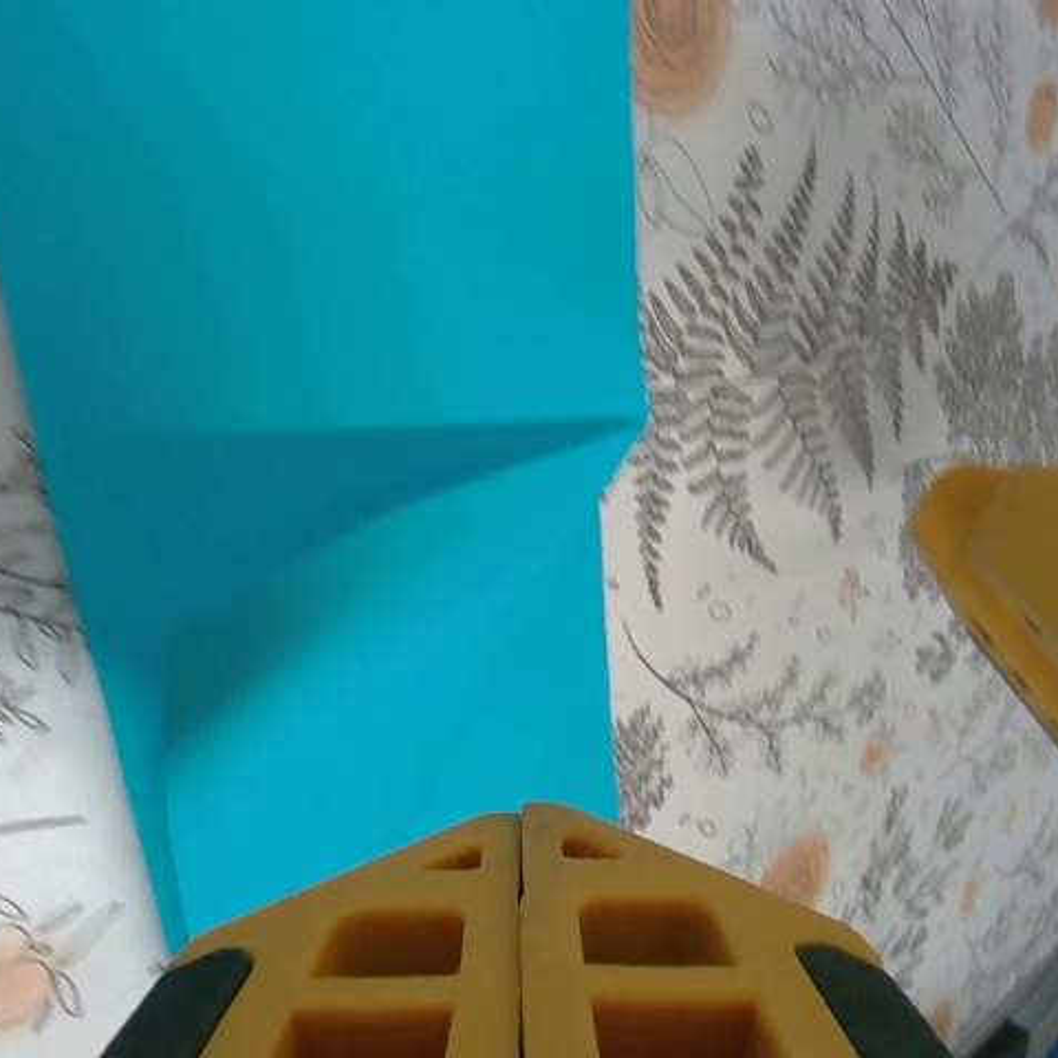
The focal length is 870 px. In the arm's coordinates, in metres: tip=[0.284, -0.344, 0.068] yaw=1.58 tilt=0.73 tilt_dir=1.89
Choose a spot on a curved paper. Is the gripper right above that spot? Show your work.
Curved paper: pixel (316, 254)
Where the gripper would land: (285, 691)
Offset right in the image ≈ 0.011 m
Offset up in the image ≈ 0.066 m
Image right, in the arm's axes = (cos(yaw), sin(yaw)) = (cos(1.58), sin(1.58)) = (-0.009, 1.000)
Image up, in the arm's axes = (-sin(yaw), cos(yaw)) = (-1.000, -0.009)
Move = offset right × image right + offset up × image up = 0.011 × (-0.009, 1.000) + 0.066 × (-1.000, -0.009) = (-0.066, 0.010) m
Target = tip + move = (0.284, -0.344) + (-0.066, 0.010) = (0.218, -0.334) m
Distance to move = √((-0.066)² + 0.010²) = 0.067 m
Lined up (within 0.02 m)? 0.067 ≥ 0.02, so no
